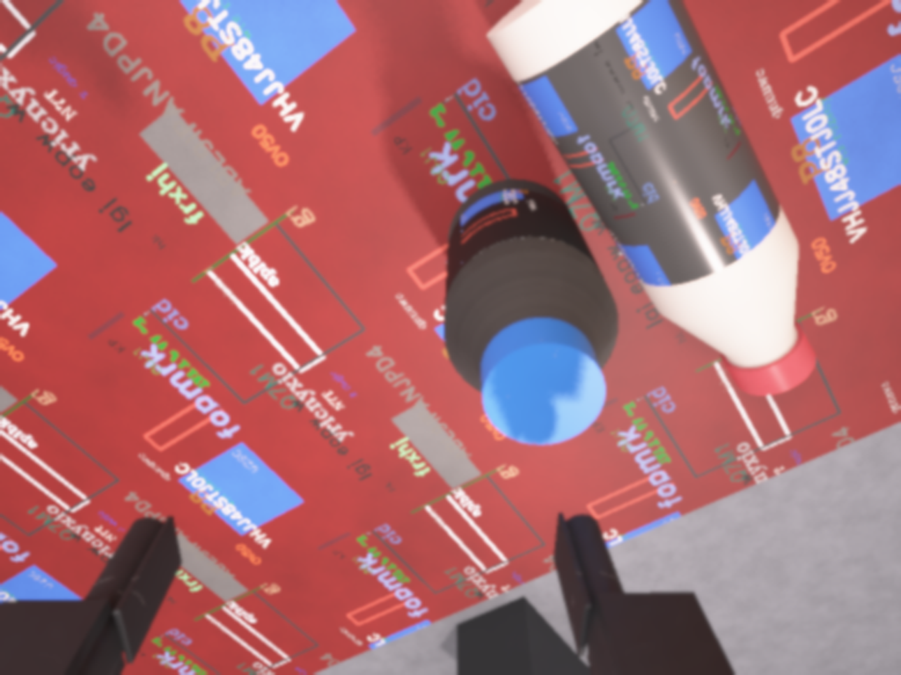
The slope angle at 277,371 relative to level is 0 degrees.
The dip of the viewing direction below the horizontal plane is 61 degrees.
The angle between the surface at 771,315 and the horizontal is 26 degrees.
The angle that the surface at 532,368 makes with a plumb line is 90 degrees.
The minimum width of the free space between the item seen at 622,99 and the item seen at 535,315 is 0.008 metres.
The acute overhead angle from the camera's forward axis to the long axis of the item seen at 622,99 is 37 degrees.
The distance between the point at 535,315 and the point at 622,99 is 0.066 metres.
